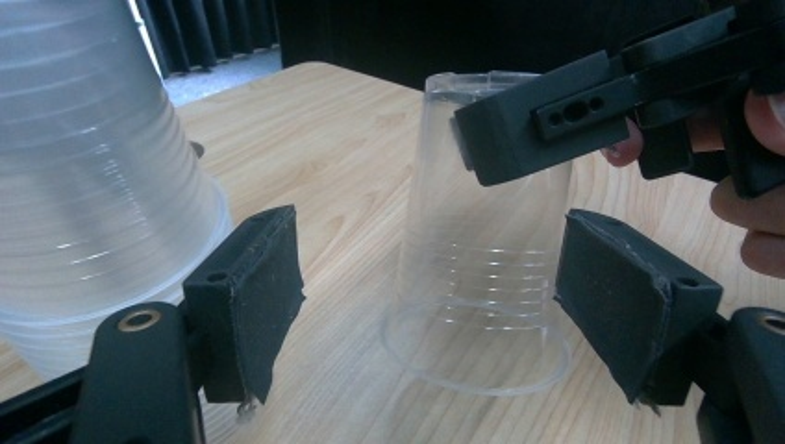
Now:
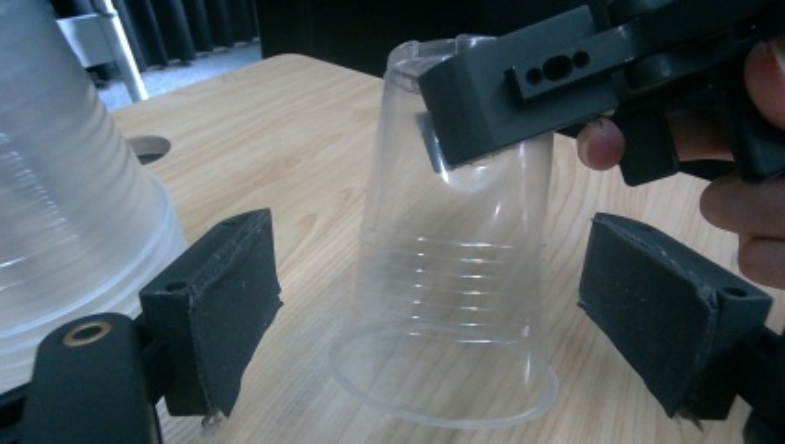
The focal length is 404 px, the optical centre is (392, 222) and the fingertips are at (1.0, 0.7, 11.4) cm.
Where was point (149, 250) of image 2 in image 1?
[209, 247]
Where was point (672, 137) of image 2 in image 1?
[689, 135]
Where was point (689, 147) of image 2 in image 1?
[707, 140]
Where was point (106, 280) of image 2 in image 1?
[175, 272]
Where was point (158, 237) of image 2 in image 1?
[217, 235]
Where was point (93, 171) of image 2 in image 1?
[168, 174]
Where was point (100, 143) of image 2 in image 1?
[171, 147]
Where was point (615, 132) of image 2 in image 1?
[635, 133]
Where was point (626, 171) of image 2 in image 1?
[644, 166]
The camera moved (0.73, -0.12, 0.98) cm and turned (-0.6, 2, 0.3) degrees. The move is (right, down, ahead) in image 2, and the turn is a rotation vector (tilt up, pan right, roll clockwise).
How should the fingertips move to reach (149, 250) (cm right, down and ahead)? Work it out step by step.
In image 1: (209, 247)
Lens distortion: small
Without the rotation = (209, 247) rotated by (0.6, -2, -0.3) degrees = (192, 244)
Shift in x = 192 - 149 = 43 px
Pixels from centre = 192 - 392 = -200 px
Depth = (focal length * move right - pixels from centre * move ahead) / shift = (404 * 0.73 - (-200) * 0.98) / 43 = (294.92 - (-196)) / 43 = 490.92 / 43 = 11.4 cm
Right of the camera = (x - centre x) * depth / focal length = (149 - 392) * 11.4 / 404 = -6.9 cm
Down from the camera = (y - centre y) * depth / focal length = (250 - 222) * 11.4 / 404 = 0.8 cm
Offset = (right, down, depth) - fingertips = (-6.9, 0.8, 11.4) - (1.0, 0.7, 11.4) = (-7.9, 0.1, 0.0) cm
Between the fingers? no
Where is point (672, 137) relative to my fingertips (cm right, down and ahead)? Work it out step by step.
In image 1: (689, 135)
Lens distortion: small
Without the rotation = (689, 135) rotated by (0.6, -2, -0.3) degrees = (668, 131)
Shift in y = 131 - 137 = -6 px, too small to triangulate
Estimated depth ≈ 13.9 cm
Right of the camera ≈ 9.8 cm
Down from the camera ≈ -3.0 cm
Offset = (right, down, depth) - fingertips = (9.8, -3.0, 13.9) - (1.0, 0.7, 11.4) = (8.8, -3.7, 2.5) cm
Between the fingers? no
